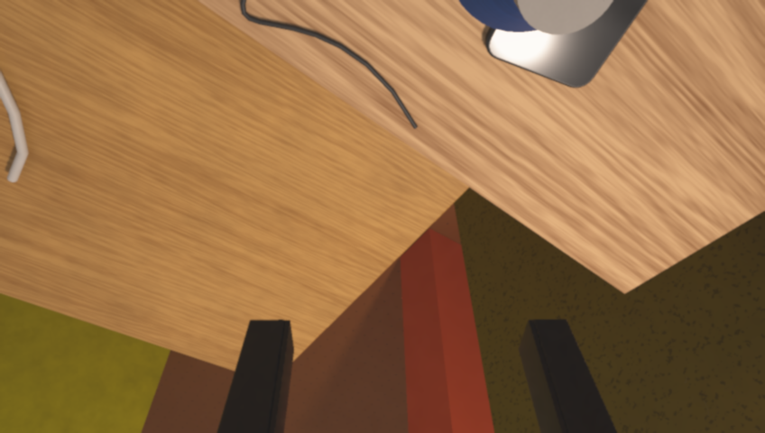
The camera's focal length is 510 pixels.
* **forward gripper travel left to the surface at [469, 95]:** 23 cm.
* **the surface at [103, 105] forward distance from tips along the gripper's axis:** 24 cm.
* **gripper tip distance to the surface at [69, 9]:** 30 cm.
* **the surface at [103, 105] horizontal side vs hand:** Left.
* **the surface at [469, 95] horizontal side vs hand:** Right.
